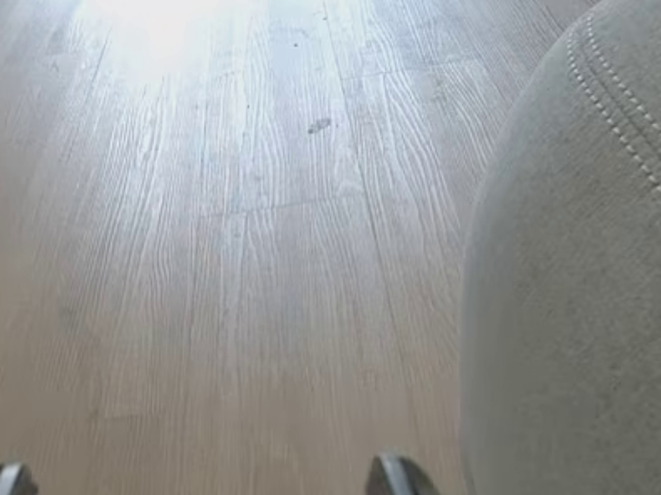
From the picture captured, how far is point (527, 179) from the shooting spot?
342 mm

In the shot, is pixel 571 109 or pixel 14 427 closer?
pixel 571 109

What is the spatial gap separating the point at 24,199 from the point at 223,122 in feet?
0.891

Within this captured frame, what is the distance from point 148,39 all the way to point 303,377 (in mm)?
858

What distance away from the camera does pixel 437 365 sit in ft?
2.223

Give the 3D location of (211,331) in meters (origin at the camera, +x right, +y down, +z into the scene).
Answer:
(-0.107, 0.077, 0.741)

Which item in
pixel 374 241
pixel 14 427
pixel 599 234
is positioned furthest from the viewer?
pixel 374 241

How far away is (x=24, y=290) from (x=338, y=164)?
372 millimetres

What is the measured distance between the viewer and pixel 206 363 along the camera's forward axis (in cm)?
70.6

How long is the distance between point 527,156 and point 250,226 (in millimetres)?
556

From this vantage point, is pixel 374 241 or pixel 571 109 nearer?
pixel 571 109

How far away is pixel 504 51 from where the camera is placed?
3.748ft

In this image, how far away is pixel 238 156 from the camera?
1.007m

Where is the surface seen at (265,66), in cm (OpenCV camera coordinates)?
(-9.6, -25.4, 121.6)

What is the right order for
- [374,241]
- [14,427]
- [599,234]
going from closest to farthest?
1. [599,234]
2. [14,427]
3. [374,241]

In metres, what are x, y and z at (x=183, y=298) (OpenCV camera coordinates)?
(-0.140, 0.049, 0.784)

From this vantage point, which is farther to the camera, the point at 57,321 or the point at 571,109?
the point at 57,321

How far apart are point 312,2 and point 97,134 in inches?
18.23

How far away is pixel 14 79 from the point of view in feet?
4.304

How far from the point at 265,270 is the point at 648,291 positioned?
584 millimetres

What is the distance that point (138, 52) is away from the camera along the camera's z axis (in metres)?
1.321

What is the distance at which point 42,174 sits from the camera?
103.4 centimetres

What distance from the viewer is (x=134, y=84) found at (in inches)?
48.11
